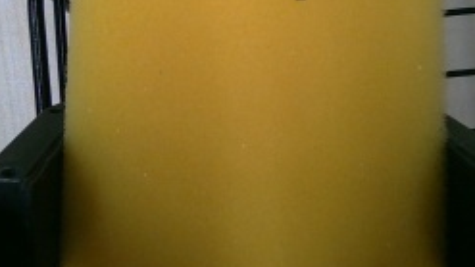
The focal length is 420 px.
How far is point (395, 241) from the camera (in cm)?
6.4
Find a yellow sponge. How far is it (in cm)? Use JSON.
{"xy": [252, 93], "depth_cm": 6.3}
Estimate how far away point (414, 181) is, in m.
0.07
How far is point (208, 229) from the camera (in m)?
0.06
